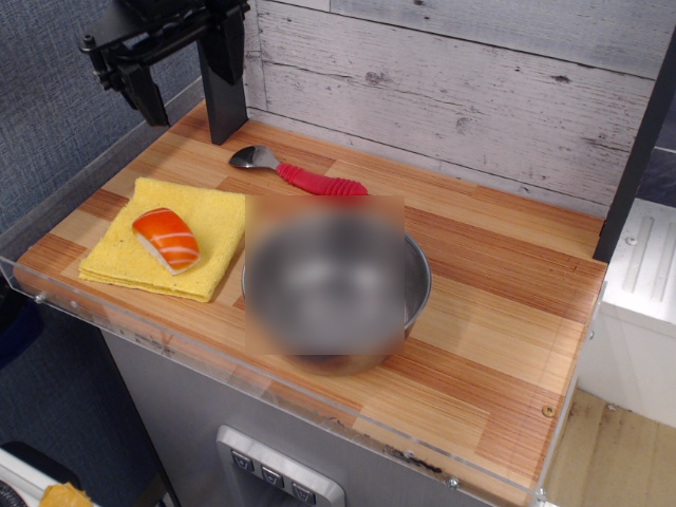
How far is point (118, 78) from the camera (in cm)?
35.1
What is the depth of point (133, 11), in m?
0.345
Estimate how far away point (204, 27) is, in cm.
37.1
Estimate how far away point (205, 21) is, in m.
0.369
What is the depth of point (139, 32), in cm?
33.7
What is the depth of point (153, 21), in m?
0.338
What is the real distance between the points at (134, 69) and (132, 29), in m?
0.020
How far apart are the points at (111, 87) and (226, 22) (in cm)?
7.5
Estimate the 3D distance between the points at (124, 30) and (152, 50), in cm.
2.2
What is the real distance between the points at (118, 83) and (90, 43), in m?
0.028
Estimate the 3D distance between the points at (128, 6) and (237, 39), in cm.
6.4
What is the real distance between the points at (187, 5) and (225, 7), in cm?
2.9
